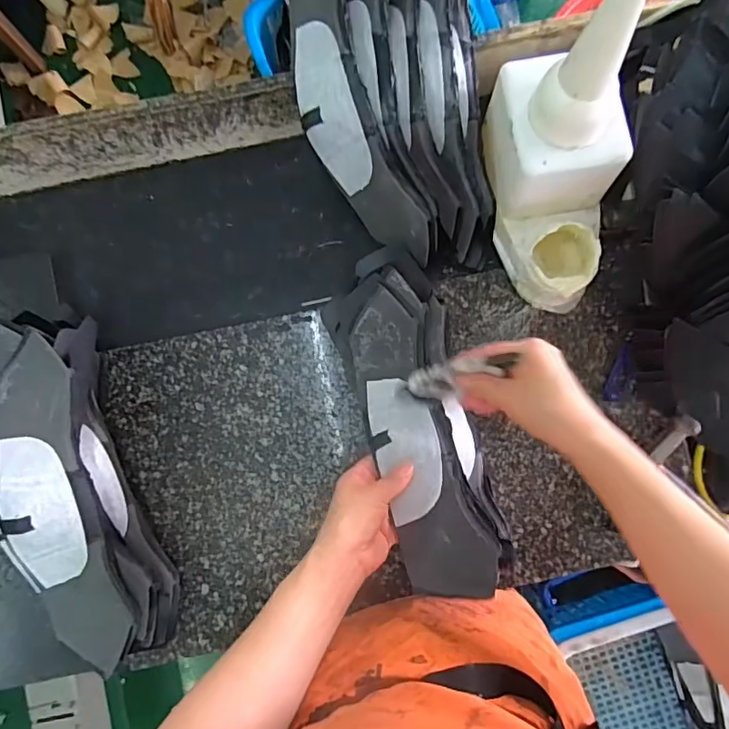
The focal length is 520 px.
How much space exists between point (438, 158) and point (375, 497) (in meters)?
0.34

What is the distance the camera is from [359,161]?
52.5 cm

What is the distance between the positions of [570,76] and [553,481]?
1.251ft

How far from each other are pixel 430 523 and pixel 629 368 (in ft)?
0.95

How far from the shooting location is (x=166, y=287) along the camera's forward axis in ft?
1.98

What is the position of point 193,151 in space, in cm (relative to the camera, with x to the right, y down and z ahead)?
(-19.2, -23.7, 61.1)

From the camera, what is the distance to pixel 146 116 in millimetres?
536

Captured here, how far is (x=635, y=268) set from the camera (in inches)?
22.98

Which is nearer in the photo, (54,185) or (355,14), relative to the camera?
(355,14)

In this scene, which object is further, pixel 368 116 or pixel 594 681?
pixel 594 681

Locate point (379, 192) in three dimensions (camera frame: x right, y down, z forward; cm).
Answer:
(1.5, -17.2, 54.6)

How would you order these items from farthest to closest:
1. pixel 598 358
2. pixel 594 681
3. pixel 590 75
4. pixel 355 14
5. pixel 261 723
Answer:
pixel 594 681, pixel 598 358, pixel 355 14, pixel 590 75, pixel 261 723

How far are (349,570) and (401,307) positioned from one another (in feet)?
0.89

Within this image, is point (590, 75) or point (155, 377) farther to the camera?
point (155, 377)

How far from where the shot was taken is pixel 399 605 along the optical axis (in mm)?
473

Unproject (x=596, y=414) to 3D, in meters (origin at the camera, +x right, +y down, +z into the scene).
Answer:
(0.176, 0.040, 0.393)

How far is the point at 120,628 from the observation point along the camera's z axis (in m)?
0.49

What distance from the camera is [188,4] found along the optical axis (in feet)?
4.72

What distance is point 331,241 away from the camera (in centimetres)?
61.0

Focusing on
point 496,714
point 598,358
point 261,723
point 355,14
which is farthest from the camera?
point 598,358

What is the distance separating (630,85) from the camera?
0.55 m

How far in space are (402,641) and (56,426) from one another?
1.198 ft

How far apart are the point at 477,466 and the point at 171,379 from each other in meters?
0.35
